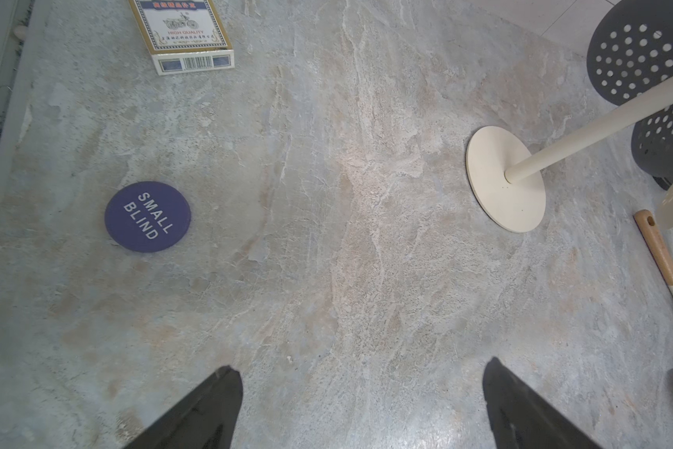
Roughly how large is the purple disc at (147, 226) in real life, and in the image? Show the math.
True span ≈ 4.7 cm
Opposite edges: (147, 181), (147, 252)
Span in pixels = 252 - 181 = 71 px
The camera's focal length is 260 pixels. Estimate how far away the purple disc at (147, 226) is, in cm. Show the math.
Distance from the camera = focal length × true span / span in pixels = 260 × 4.7 / 71 = 17.2 cm
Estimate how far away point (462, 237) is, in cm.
28.8
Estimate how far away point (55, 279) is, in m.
0.155
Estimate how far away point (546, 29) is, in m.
0.508
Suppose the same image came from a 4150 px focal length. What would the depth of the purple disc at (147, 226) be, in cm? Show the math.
Distance from the camera = focal length × true span / span in pixels = 4150 × 4.7 / 71 = 274.7 cm
